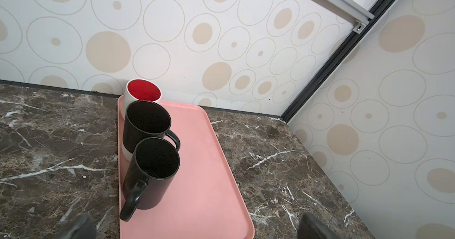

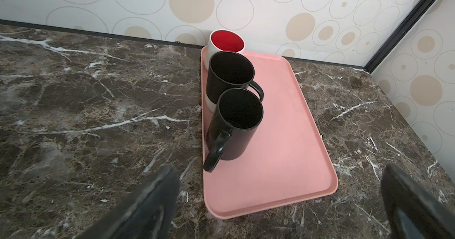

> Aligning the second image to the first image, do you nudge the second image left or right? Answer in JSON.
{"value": "left"}
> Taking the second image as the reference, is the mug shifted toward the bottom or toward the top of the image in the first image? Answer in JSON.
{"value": "toward the bottom"}
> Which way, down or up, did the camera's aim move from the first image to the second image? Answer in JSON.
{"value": "down"}
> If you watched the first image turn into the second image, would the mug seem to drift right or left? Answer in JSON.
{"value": "right"}
